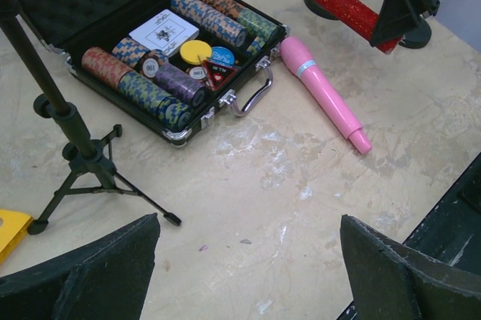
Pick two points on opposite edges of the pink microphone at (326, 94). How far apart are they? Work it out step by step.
True size ~ 23.4 cm
Edges: (283, 40), (371, 149)
Size in the image = sqrt((371 - 283)**2 + (149 - 40)**2) = 140 px
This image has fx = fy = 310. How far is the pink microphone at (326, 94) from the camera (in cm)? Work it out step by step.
Depth = focal length * true size / size in the image = 310 * 23.4 / 140 = 51.8 cm
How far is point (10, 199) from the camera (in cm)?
36.4
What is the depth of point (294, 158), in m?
0.460
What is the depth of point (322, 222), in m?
0.422
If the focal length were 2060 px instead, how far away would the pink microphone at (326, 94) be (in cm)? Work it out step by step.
Depth = focal length * true size / size in the image = 2060 * 23.4 / 140 = 344.3 cm
